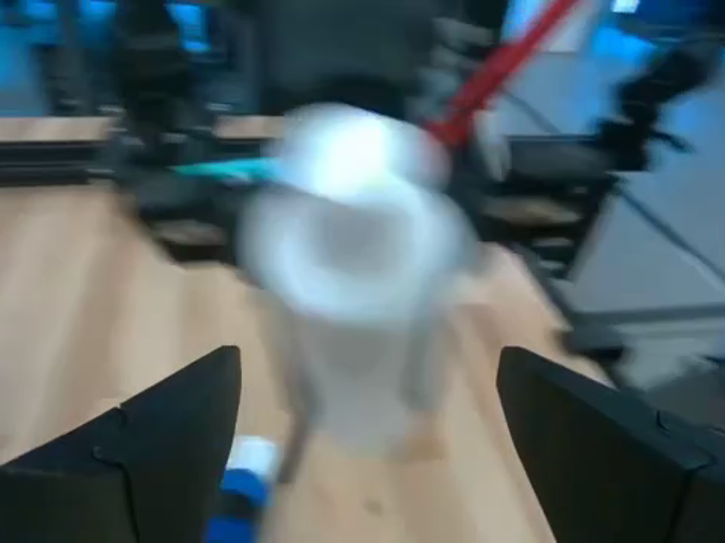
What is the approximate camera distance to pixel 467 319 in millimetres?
419

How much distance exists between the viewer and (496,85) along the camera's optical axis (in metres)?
0.483

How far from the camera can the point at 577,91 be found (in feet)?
11.745

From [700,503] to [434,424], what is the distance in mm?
286

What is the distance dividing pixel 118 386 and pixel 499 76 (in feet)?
1.411

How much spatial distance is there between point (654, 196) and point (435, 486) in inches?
106.23

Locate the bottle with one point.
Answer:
(363, 302)

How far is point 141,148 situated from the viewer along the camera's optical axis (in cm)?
51.9

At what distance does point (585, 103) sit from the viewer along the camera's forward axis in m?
3.386

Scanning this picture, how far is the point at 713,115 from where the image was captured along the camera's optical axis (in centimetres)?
356.8

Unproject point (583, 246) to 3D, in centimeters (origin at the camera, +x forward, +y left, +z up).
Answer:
(72.9, -32.1, 3.6)

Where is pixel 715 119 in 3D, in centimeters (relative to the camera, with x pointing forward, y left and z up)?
(351.4, -244.3, 105.3)

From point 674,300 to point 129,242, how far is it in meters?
2.005

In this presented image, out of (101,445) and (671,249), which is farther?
(671,249)

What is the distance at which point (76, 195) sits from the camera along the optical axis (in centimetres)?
50.9

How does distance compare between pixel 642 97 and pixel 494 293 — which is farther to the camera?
pixel 642 97

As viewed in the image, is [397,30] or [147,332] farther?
[147,332]

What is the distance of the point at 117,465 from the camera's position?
5.5 cm
